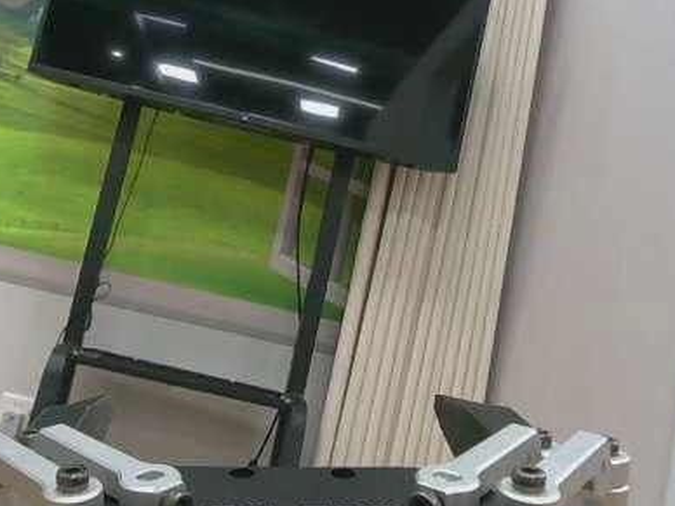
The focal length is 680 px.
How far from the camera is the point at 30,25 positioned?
5.202ft

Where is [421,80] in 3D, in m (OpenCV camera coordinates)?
(0.181, -0.381, 1.540)

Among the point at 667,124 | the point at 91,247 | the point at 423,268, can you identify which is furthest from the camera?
the point at 423,268

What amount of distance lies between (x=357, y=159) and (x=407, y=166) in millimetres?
230

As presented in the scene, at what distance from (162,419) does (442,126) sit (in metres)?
0.941

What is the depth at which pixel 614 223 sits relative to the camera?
4.568 ft

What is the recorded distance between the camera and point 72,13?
1.394 m

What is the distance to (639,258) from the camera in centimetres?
130.4

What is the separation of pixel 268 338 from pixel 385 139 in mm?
556

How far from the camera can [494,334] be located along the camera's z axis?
1.719m

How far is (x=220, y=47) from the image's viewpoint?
1454mm

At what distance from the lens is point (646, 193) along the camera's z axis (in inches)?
52.43

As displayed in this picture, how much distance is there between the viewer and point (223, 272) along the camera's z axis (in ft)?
5.449

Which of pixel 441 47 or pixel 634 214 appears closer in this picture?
pixel 634 214

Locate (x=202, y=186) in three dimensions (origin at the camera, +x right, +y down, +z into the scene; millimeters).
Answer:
(-336, -164, 1665)

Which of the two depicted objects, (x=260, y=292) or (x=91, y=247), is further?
(x=260, y=292)

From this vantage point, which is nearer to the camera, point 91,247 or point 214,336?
point 91,247

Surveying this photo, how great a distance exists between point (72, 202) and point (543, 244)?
1110mm

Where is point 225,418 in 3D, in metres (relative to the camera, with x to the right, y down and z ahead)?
(-0.274, 0.402, 1.632)

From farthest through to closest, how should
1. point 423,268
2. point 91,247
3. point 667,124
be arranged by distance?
point 423,268 > point 91,247 > point 667,124

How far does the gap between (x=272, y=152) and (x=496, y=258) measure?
23.57 inches

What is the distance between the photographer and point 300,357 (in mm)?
1552

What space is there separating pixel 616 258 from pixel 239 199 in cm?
84.4
